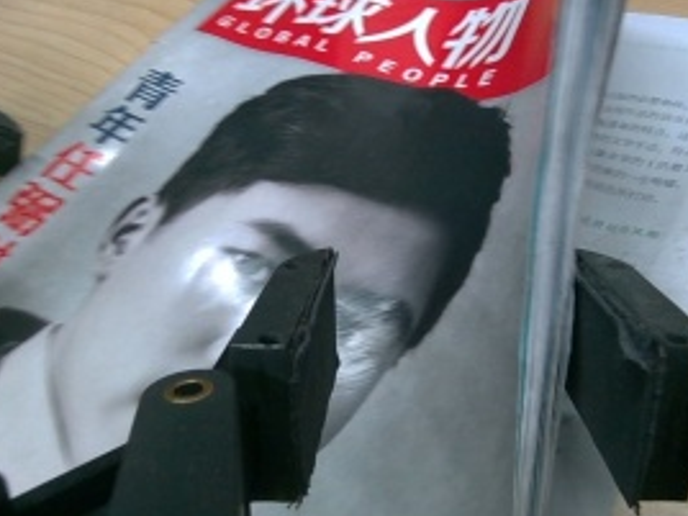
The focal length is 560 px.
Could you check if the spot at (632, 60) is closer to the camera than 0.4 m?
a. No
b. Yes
b
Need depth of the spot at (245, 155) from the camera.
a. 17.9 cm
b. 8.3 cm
a
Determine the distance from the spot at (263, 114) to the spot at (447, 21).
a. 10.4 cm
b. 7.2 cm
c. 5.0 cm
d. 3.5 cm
b
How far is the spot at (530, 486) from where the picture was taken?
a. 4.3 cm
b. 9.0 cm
b
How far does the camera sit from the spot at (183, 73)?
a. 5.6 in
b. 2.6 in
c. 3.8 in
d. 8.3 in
d
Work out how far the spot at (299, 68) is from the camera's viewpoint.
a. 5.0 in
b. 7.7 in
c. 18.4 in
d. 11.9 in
b
